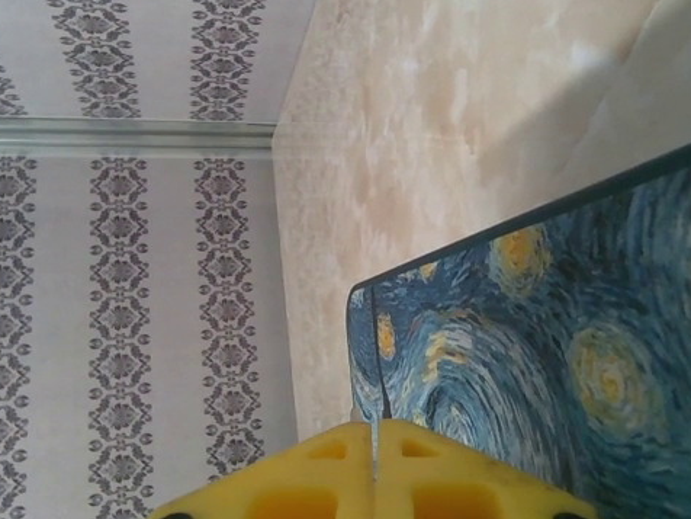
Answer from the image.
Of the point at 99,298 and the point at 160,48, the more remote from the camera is the point at 99,298.
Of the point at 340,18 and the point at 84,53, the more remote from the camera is the point at 84,53.
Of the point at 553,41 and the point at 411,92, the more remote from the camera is the point at 411,92.
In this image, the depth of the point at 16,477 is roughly 667 mm.
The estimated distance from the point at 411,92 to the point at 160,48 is 421 mm.
